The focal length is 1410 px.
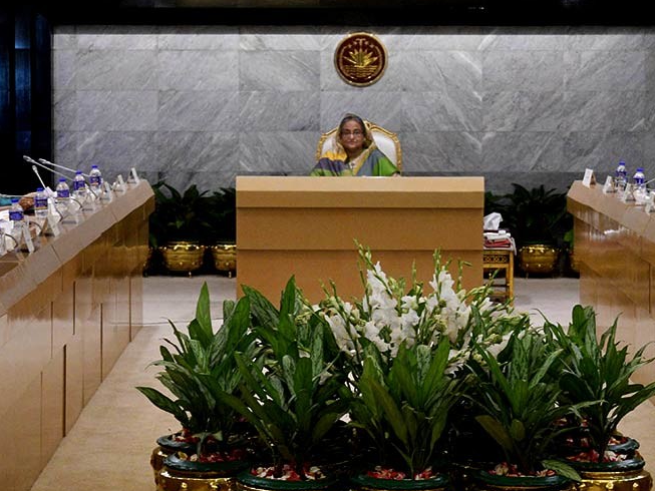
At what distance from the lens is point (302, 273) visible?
27.8 ft

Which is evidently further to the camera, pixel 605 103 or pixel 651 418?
pixel 605 103

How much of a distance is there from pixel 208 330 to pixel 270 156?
745 centimetres

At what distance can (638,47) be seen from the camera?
11906 mm

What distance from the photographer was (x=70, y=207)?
284 inches

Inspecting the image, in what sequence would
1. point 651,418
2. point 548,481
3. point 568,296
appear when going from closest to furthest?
point 548,481, point 651,418, point 568,296

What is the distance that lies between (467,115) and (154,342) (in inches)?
175

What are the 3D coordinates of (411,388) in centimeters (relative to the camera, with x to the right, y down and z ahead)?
(24, 41, 402)

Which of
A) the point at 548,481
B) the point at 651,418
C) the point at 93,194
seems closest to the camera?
the point at 548,481

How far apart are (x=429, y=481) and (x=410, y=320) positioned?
0.53 m

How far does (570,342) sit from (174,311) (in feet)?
18.5

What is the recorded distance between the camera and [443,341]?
4213mm

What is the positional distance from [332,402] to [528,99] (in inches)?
323

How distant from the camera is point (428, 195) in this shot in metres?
8.41

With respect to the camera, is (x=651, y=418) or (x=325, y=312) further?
(x=651, y=418)

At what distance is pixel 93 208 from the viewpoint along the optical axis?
24.9 feet

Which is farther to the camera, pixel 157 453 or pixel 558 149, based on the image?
pixel 558 149

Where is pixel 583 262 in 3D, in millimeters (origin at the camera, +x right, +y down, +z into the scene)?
(1627, 105, 8973)

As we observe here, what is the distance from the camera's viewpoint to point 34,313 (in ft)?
17.4

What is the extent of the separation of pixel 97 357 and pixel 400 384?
3.40 metres

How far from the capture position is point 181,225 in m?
11.5

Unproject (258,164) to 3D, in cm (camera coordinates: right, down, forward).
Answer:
(-59, -69, 1207)

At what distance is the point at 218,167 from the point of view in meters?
12.1
